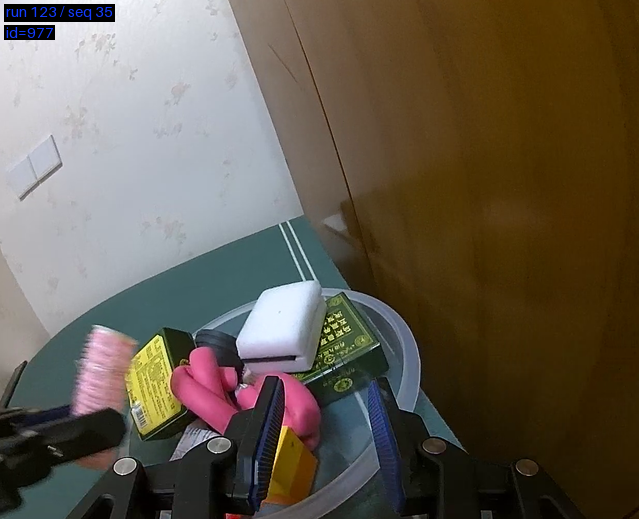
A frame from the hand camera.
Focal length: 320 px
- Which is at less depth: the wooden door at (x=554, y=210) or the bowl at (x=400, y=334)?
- The wooden door
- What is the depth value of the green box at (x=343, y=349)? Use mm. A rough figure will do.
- 199 millimeters
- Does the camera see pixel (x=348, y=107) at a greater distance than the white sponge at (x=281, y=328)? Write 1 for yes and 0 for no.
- 1
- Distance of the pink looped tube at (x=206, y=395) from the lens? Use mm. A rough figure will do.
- 159 millimeters
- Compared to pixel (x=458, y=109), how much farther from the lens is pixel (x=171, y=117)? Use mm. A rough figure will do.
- 479 millimeters
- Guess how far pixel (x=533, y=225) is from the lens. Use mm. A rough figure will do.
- 106 millimeters
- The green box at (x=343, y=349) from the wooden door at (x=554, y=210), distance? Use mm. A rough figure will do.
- 150 millimeters
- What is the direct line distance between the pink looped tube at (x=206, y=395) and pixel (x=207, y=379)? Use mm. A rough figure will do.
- 16 millimeters
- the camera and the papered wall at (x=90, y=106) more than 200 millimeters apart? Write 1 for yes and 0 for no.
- 1
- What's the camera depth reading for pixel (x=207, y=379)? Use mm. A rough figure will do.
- 173 millimeters
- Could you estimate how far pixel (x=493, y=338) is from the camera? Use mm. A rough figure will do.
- 162 millimeters
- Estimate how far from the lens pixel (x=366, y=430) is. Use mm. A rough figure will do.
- 176 millimeters
